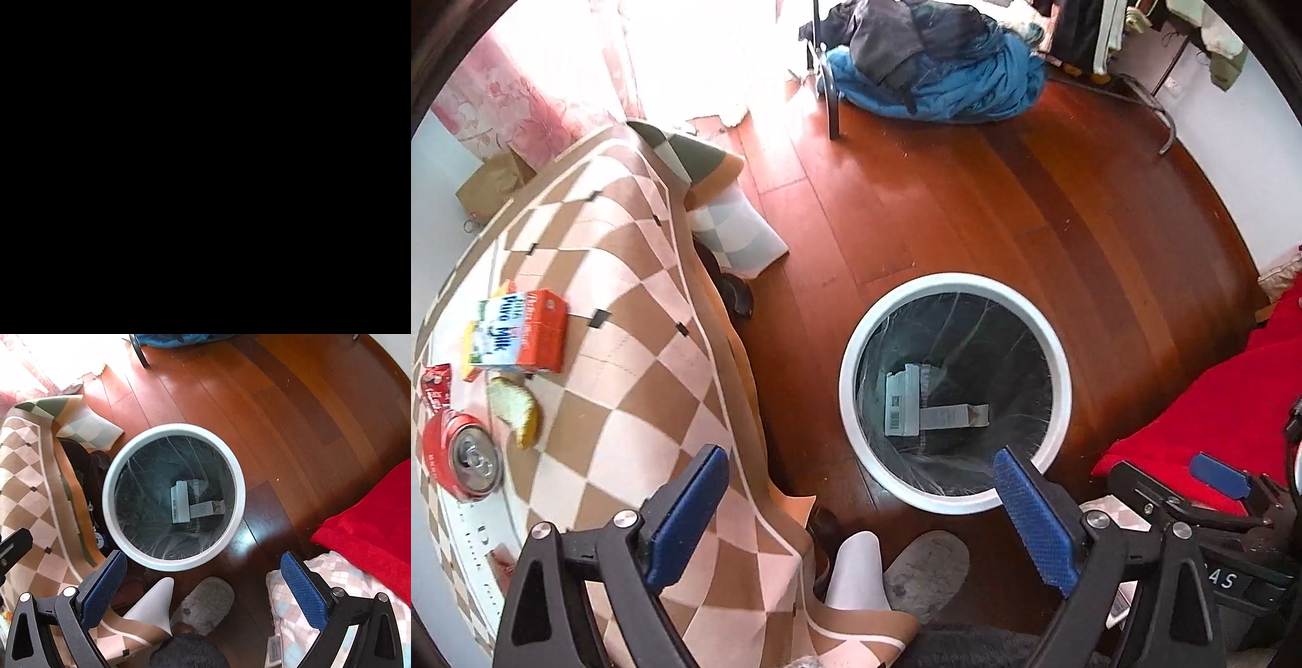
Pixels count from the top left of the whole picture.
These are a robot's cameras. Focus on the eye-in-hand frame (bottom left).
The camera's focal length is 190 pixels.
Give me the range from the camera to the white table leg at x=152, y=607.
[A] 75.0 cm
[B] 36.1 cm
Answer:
[B]
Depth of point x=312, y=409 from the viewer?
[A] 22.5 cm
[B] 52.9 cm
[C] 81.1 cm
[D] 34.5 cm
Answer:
[B]
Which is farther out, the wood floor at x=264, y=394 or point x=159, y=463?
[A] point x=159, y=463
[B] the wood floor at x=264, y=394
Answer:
[B]
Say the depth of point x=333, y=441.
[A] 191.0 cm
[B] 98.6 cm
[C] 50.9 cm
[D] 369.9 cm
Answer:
[C]
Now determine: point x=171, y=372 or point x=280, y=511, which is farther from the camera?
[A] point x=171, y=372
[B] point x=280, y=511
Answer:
[A]
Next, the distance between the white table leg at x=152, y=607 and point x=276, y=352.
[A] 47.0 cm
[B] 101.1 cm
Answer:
[B]
